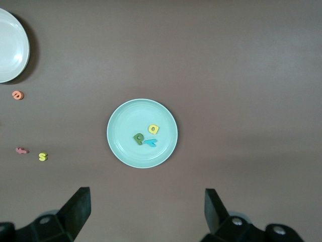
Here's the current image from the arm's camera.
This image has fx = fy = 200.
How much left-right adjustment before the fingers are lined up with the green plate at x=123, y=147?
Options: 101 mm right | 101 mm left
101 mm left

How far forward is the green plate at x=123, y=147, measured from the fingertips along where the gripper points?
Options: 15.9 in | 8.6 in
15.9 in

